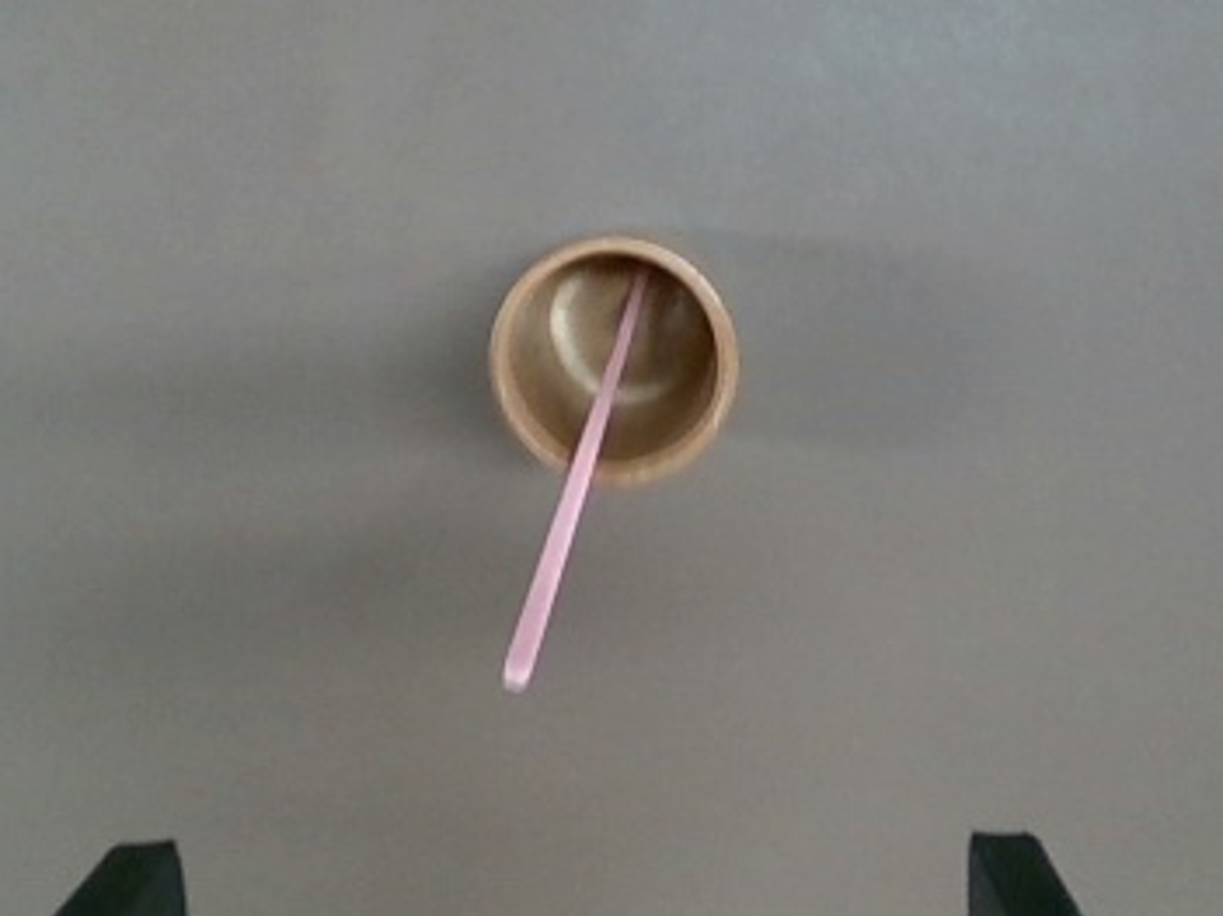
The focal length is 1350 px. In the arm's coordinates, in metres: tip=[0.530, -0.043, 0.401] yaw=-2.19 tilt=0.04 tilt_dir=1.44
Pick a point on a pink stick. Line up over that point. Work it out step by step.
Pink stick: pixel (601, 416)
Spot straight below the gripper: (661, 401)
Error right in the picture ≈ -0.018 m
Error up in the picture ≈ 0.005 m
Picture right, in the arm's axes = (cos(yaw), sin(yaw)) = (cos(-2.19), sin(-2.19)) = (-0.580, -0.814)
Picture up, in the arm's axes = (-sin(yaw), cos(yaw)) = (0.814, -0.580)
Move = error right · picture right + error up · picture up = -0.018 · (-0.580, -0.814) + 0.005 · (0.814, -0.580) = (0.015, 0.012) m
New position = tip + move = (0.530, -0.043) + (0.015, 0.012) = (0.545, -0.031) m
Distance to move = √(0.015² + 0.012²) = 0.019 m
Lined up to begin with (within 0.02 m)? 0.019 < 0.02, so yes
